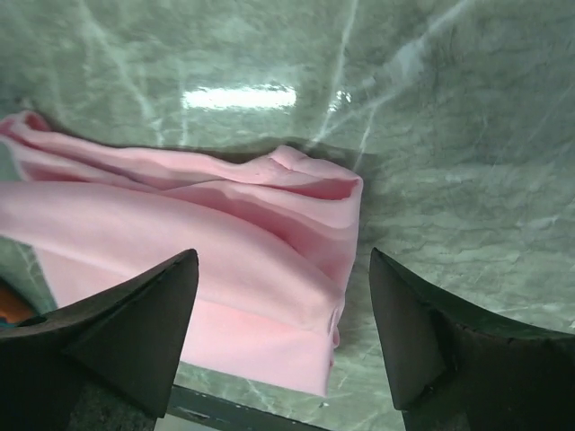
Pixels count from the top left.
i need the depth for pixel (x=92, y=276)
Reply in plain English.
Pixel (x=92, y=276) appears at a camera distance of 257 millimeters.
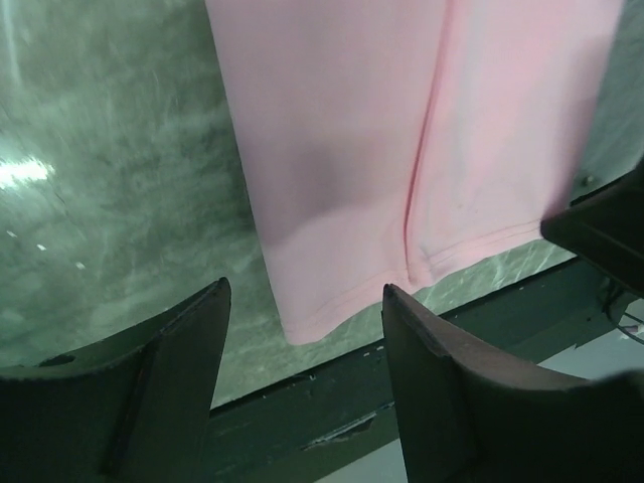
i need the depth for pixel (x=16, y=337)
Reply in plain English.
Pixel (x=16, y=337) appears at a camera distance of 167 millimeters.
